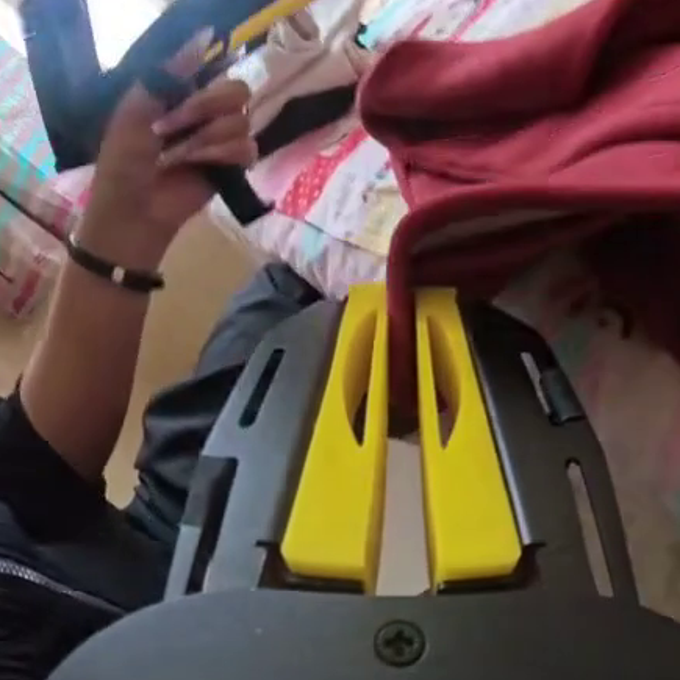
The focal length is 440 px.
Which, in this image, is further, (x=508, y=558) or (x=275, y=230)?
(x=275, y=230)

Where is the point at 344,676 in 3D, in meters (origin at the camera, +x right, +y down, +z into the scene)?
(-0.001, 0.040, 0.044)

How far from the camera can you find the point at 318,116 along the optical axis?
26.91 inches

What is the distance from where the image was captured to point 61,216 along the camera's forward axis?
1.150 metres

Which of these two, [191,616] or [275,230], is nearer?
[191,616]

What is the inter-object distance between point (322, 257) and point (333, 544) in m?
0.462

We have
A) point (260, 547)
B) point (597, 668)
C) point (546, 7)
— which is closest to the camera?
point (597, 668)

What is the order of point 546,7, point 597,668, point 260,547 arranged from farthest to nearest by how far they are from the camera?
point 546,7 > point 260,547 > point 597,668

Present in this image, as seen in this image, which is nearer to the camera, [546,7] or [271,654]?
[271,654]

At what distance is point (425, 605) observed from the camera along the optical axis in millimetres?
50

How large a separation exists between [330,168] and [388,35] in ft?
1.448

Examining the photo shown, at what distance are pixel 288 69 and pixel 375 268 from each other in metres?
0.414

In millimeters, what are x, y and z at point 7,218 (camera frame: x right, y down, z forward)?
(-958, -320, 1032)

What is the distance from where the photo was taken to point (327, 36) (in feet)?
1.986

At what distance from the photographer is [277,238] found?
0.619 m

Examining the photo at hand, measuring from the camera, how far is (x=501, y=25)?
1.546ft

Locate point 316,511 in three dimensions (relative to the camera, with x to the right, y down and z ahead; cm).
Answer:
(-0.4, 2.8, 6.9)

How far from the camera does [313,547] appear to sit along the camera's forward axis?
6.5 centimetres

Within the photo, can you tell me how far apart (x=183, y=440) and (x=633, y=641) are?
44.1 centimetres

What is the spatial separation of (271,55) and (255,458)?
68.2 cm

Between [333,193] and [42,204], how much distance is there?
3.557 ft

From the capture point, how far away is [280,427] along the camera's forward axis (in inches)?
3.23

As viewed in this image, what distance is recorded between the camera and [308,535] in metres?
0.066
